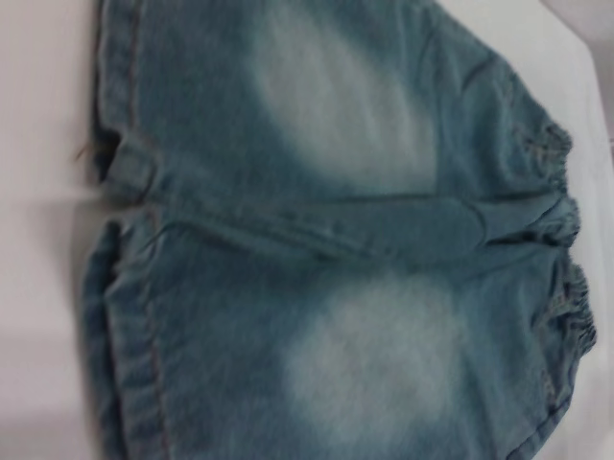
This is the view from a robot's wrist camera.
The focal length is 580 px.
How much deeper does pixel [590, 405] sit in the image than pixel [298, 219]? 30.3 centimetres farther.
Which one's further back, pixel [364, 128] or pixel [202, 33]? My answer is pixel [364, 128].
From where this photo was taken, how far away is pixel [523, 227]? I'd say 43.3 centimetres.
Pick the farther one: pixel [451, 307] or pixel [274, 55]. Pixel [451, 307] sits farther back.
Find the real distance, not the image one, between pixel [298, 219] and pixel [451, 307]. I get 17.0 centimetres.
